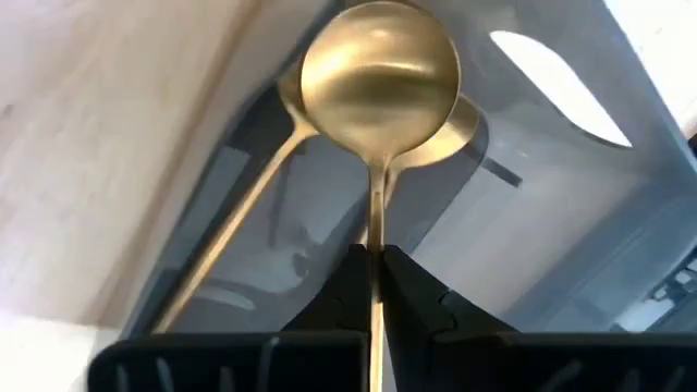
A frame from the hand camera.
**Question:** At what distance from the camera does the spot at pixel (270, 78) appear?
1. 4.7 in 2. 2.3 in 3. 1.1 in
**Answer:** 1

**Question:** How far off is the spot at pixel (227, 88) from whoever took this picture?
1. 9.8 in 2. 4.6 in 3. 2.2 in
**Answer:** 2

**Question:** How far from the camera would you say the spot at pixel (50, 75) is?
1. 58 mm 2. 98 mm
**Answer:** 2

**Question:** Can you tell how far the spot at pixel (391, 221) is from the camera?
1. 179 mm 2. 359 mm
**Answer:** 1

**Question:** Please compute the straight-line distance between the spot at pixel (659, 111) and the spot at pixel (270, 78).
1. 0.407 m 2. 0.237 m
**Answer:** 2

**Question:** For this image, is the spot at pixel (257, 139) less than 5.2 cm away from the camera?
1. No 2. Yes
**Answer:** 1

